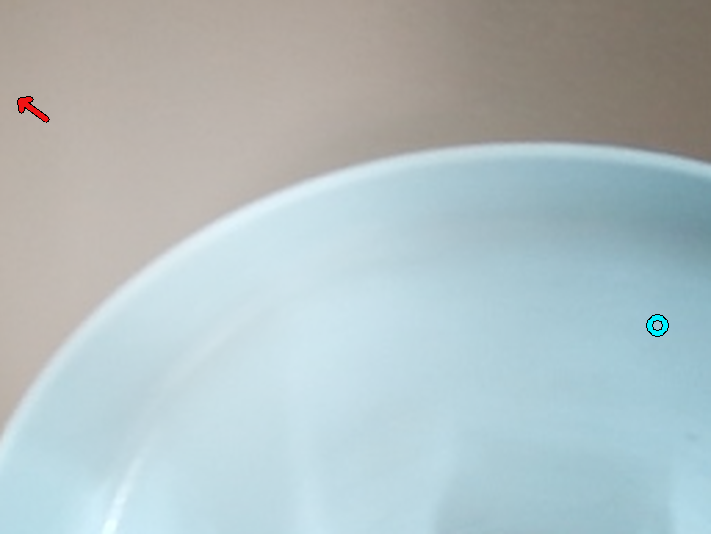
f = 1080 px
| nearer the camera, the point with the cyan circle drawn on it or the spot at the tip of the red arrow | the point with the cyan circle drawn on it |
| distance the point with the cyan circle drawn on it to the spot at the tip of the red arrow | 10.0 cm |
